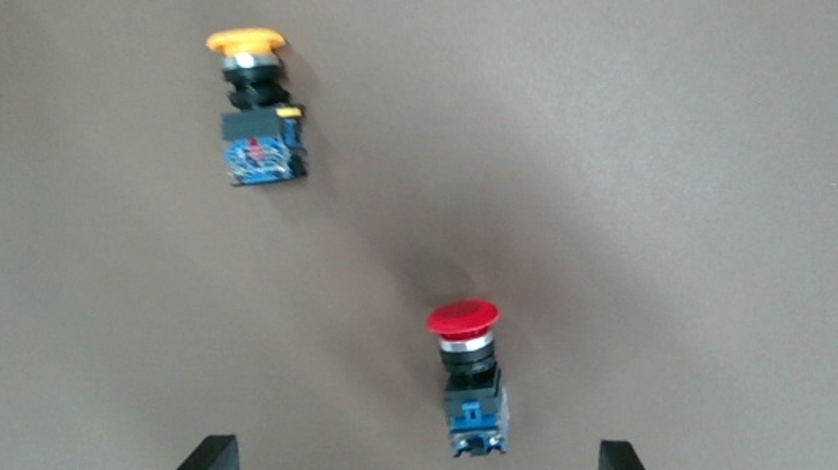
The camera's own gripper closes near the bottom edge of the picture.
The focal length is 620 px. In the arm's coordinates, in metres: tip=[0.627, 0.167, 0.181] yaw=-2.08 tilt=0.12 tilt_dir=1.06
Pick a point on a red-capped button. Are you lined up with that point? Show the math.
Red-capped button: pixel (463, 320)
Spot straight below the gripper: (478, 311)
Offset right in the picture: about -0.007 m
Offset up in the picture: about -0.003 m
Picture right, in the arm's axes = (cos(yaw), sin(yaw)) = (cos(-2.08), sin(-2.08)) = (-0.487, -0.873)
Picture up, in the arm's axes = (-sin(yaw), cos(yaw)) = (0.873, -0.487)
Move = offset right * picture right + offset up * picture up = -0.007 * (-0.487, -0.873) + (-0.003) * (0.873, -0.487) = (0.001, 0.008) m
New position = tip + move = (0.627, 0.167) + (0.001, 0.008) = (0.628, 0.175) m
Distance to move = sqrt(0.001^2 + 0.008^2) = 0.008 m
Lined up (within 0.02 m)? 0.008 < 0.02, so yes
